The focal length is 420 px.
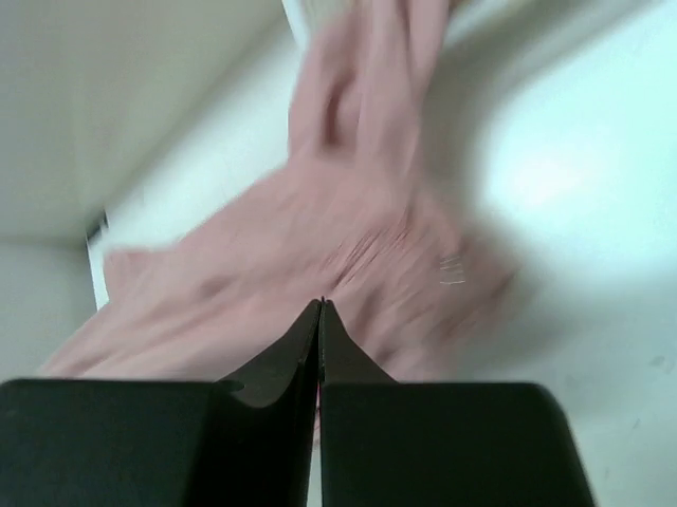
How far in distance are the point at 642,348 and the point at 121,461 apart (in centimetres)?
40.9

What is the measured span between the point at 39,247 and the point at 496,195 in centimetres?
101.7

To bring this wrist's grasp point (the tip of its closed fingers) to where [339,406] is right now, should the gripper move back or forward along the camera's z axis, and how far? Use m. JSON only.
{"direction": "back", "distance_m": 0.117}

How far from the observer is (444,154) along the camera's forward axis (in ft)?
1.45

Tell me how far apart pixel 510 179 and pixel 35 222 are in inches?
39.00

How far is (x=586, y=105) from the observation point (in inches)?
14.34

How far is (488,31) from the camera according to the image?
16.41 inches

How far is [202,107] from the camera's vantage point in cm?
71.2

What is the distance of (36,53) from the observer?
538mm

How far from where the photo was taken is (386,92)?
348mm

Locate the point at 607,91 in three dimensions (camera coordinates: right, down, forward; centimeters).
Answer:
(23.3, -14.6, 35.5)

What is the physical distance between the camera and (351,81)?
0.38m

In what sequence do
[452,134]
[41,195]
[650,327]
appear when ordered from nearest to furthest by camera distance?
[650,327] < [452,134] < [41,195]

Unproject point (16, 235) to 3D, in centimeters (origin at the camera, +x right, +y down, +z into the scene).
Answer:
(-73.3, -5.7, 93.1)

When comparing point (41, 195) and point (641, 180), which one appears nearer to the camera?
point (641, 180)

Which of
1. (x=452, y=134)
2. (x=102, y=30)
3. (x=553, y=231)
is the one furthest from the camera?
(x=102, y=30)

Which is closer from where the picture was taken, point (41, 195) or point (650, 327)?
point (650, 327)

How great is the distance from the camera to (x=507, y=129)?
1.328ft

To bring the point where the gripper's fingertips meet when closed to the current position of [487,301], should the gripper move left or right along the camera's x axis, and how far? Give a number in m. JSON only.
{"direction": "right", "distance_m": 0.146}

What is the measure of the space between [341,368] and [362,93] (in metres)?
0.33

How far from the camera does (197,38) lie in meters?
0.59

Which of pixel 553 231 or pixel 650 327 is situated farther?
pixel 553 231

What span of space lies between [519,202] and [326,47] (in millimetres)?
233

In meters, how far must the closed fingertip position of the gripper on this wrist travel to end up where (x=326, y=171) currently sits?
0.24

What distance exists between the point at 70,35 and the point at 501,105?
539 millimetres

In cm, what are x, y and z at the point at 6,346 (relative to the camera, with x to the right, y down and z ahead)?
(-67.9, 17.8, 83.7)

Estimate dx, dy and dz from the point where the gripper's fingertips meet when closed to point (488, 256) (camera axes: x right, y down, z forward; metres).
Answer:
(0.147, -0.020, 0.241)
